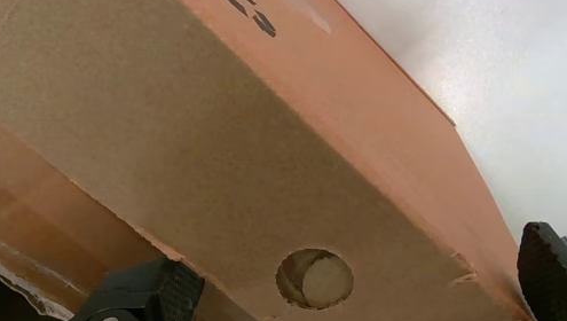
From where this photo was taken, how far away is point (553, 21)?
~31.9 centimeters
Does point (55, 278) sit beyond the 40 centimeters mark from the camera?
no
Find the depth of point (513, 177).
~36.7 centimeters
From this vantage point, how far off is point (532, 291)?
~13.6 centimeters
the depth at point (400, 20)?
~33.1 centimeters
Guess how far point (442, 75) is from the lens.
~34.1 centimeters
